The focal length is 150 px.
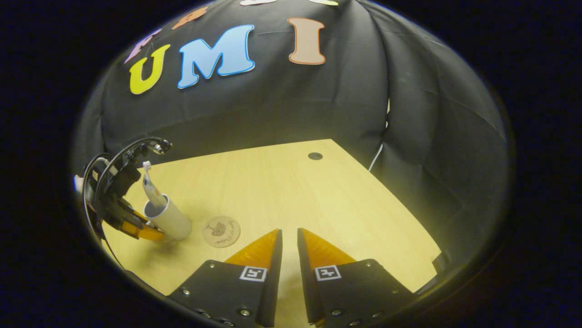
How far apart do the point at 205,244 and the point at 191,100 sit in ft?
1.937

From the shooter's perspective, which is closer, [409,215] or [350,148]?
[409,215]

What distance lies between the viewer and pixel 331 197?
340mm

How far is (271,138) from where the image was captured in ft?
1.976

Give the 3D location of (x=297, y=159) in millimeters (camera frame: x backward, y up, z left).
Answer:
(-504, 74, -32)

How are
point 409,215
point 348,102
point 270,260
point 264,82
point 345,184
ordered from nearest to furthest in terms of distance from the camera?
point 270,260 → point 409,215 → point 345,184 → point 264,82 → point 348,102

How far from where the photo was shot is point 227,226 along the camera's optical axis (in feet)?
0.870

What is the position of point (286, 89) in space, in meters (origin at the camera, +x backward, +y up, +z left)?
(-0.462, 0.370, 0.005)

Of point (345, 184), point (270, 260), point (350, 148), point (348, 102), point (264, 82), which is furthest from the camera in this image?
point (350, 148)

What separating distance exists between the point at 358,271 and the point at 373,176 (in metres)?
0.403

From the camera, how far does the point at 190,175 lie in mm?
449

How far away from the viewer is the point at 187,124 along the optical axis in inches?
19.73

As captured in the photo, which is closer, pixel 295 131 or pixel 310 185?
pixel 310 185

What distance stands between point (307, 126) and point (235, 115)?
29.5 cm

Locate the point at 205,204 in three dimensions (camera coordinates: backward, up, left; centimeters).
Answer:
(-31.8, -7.2, 19.9)

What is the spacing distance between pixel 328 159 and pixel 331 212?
0.826 ft

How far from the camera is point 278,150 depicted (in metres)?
0.576

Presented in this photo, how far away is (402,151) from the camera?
0.464 metres

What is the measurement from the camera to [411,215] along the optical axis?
0.850 feet

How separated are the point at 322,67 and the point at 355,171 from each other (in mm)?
454

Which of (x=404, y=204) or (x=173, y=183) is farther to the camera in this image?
(x=404, y=204)

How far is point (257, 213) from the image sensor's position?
0.300 m

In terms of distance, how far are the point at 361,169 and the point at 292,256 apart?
1.172 ft
